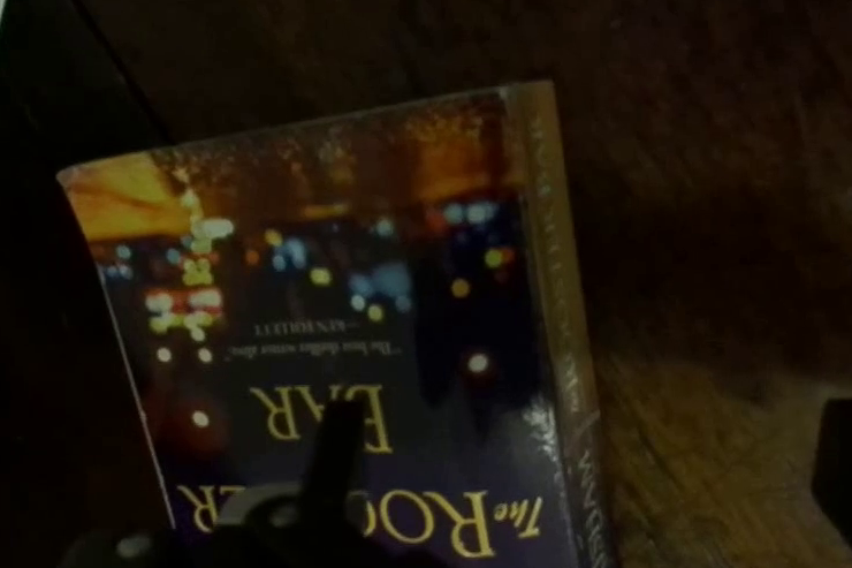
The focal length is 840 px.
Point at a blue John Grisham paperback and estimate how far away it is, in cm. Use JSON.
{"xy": [334, 255], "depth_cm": 17.5}
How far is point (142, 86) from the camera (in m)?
0.214
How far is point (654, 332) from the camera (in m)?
0.190
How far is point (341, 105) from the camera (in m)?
0.198
